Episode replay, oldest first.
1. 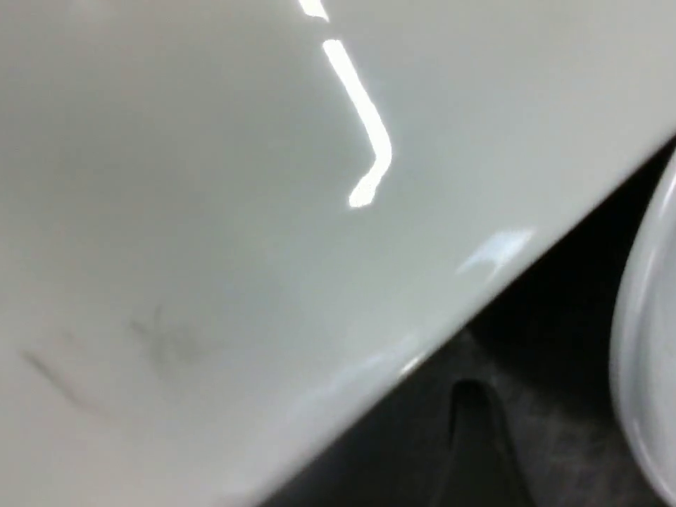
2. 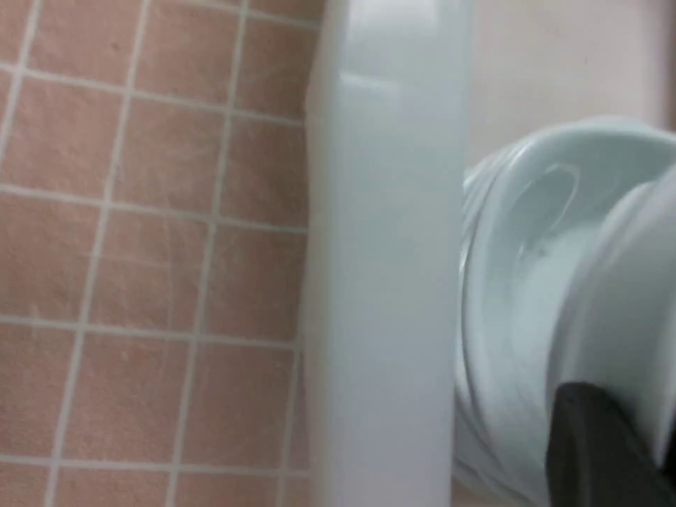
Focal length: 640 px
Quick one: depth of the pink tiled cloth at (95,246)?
approx. 228 millimeters
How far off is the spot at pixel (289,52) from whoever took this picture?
approx. 258 millimeters
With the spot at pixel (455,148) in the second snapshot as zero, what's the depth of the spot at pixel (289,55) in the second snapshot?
approx. 146 millimeters
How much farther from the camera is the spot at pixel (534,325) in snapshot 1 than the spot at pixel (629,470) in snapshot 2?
80 millimeters
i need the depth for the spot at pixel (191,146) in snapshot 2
approx. 242 millimeters
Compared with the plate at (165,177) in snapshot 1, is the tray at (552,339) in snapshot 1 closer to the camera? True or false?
false
